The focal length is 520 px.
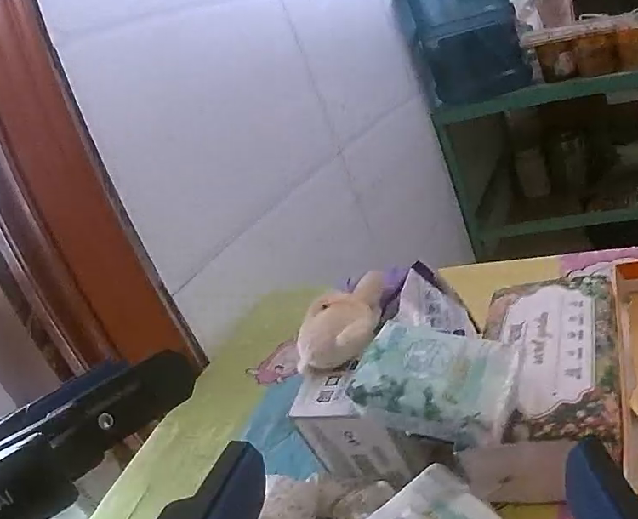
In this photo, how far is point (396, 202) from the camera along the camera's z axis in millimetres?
1056

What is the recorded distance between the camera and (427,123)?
1265 mm

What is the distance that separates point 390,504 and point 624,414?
0.427 ft

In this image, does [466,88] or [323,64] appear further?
[466,88]

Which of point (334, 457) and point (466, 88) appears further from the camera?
point (466, 88)

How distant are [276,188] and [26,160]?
14.63 inches

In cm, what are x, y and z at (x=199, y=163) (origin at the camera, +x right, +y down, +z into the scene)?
(-14.7, -11.6, 61.6)

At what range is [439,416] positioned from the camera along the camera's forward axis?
223mm

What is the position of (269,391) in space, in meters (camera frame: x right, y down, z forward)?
(-0.047, 0.117, 0.457)

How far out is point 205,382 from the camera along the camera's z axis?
52.2cm

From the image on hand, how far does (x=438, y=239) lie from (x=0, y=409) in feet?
4.299

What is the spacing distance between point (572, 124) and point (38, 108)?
1891 mm

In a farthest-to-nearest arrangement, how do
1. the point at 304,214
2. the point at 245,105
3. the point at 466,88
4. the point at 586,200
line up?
the point at 586,200, the point at 466,88, the point at 304,214, the point at 245,105

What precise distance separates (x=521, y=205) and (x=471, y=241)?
48.3 centimetres

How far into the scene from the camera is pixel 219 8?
0.667 metres

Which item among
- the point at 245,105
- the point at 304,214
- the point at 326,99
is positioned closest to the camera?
the point at 245,105

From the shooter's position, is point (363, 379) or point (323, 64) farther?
point (323, 64)

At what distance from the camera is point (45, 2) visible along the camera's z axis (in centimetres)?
44.2

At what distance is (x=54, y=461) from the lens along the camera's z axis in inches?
4.46

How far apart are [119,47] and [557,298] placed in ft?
1.682

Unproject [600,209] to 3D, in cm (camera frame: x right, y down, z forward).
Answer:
(78.9, -15.6, 132.8)

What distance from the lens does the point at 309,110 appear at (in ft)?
2.710

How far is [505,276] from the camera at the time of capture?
466 millimetres
